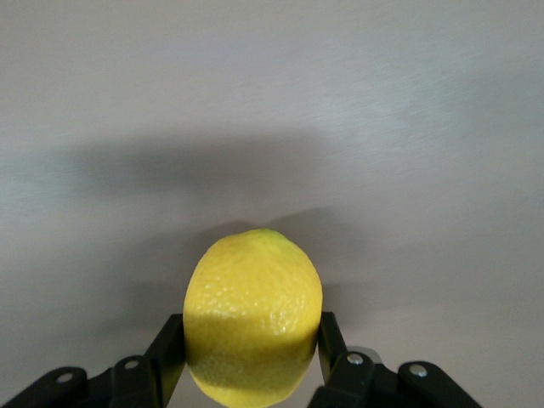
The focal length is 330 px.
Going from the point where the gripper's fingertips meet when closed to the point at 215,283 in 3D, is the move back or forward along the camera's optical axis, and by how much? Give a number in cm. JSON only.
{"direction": "back", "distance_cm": 3.4}

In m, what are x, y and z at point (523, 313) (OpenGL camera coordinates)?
(0.142, -0.061, -0.185)

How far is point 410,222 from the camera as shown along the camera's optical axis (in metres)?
0.177

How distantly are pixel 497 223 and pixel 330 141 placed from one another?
0.102 meters

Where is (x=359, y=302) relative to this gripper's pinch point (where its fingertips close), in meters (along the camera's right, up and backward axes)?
(0.059, 0.005, -0.021)

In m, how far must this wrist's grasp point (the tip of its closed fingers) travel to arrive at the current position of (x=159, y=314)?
0.059

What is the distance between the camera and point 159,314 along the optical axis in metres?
0.187

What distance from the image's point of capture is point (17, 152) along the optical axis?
0.171 m

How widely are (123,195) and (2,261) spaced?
8.0 cm

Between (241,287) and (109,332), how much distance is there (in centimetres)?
11.1

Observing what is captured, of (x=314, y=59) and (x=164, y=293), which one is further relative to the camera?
(x=164, y=293)

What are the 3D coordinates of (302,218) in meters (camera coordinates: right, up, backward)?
(0.015, -0.007, -0.177)

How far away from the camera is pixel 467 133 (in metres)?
0.169

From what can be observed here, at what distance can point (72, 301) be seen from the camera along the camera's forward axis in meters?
0.185

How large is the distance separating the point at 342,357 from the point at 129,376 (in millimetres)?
71

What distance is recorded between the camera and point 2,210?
17.7 cm

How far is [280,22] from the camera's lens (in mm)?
161

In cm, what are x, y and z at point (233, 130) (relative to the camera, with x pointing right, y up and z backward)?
(-2.1, 3.9, -16.9)

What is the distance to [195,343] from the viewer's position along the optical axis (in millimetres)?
130

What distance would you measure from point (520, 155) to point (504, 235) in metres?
0.043

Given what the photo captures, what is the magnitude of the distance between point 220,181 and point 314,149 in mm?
52

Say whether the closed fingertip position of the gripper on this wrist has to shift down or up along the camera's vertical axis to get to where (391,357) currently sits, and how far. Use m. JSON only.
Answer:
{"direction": "down", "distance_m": 0.029}

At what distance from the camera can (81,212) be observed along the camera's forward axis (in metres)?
0.177
